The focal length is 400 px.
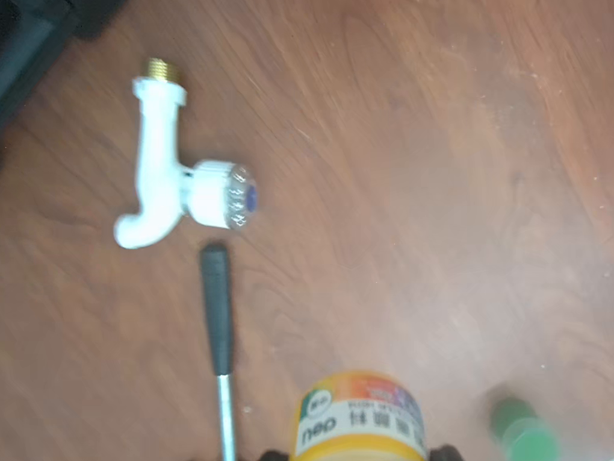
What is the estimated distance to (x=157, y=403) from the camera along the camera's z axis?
1.022 feet

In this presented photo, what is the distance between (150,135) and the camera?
0.259 m

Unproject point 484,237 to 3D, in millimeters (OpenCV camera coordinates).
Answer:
(122, 5, 262)

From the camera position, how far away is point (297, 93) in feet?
0.865

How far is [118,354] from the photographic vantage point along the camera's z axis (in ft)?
1.016

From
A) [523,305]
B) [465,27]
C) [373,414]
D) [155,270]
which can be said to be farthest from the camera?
[155,270]

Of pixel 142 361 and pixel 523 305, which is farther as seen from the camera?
pixel 142 361

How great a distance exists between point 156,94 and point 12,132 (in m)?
0.110

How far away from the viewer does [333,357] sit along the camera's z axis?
11.34 inches

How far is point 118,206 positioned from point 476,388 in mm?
276

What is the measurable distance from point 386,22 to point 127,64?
166mm

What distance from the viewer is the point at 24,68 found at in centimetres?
25.1

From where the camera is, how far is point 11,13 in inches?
10.41

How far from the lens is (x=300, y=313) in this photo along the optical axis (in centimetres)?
28.6

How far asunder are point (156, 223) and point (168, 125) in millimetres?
58

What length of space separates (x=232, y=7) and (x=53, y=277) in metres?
0.210

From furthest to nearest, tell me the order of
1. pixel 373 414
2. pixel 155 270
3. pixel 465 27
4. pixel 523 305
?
pixel 155 270 → pixel 523 305 → pixel 465 27 → pixel 373 414

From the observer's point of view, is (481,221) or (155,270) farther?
(155,270)

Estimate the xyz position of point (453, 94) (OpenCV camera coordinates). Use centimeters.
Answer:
(9.6, -8.2, 25.1)

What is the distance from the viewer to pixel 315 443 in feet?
0.268

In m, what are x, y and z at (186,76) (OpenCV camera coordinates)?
(-0.074, -0.092, 0.271)

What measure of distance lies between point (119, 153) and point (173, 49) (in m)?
0.072

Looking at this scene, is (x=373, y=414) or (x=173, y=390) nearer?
(x=373, y=414)
